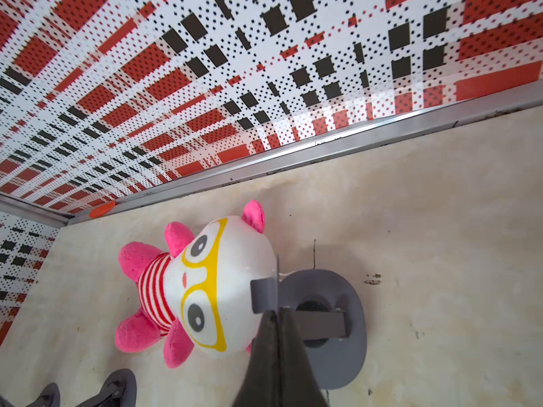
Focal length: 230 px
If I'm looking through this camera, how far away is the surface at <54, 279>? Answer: 54.1 centimeters
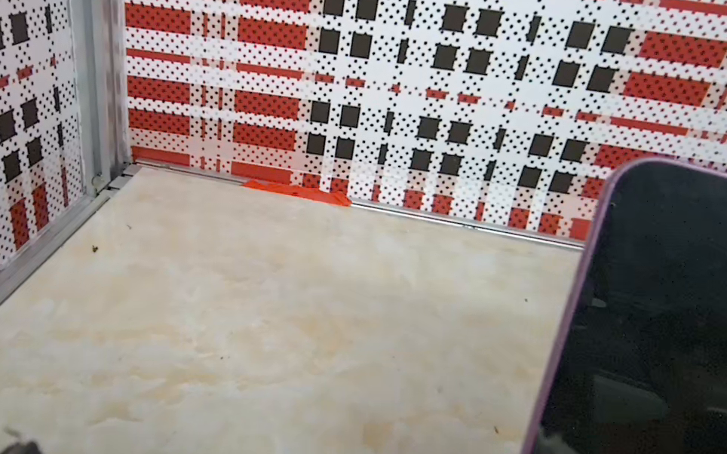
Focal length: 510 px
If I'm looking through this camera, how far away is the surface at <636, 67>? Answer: 49.2 centimeters
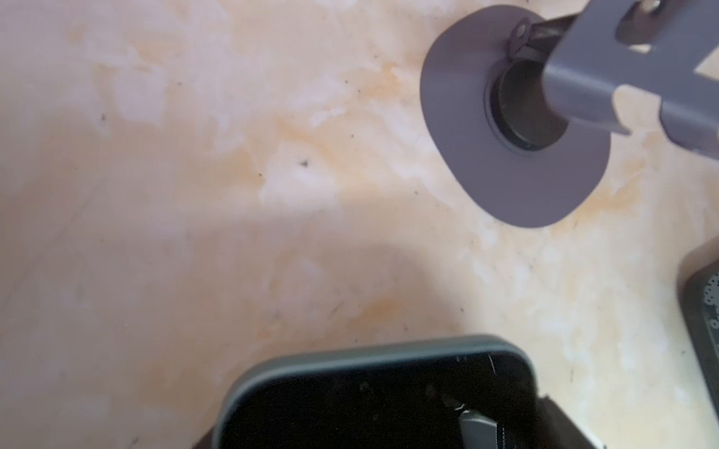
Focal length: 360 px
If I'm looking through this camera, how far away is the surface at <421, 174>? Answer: 12.5 centimeters
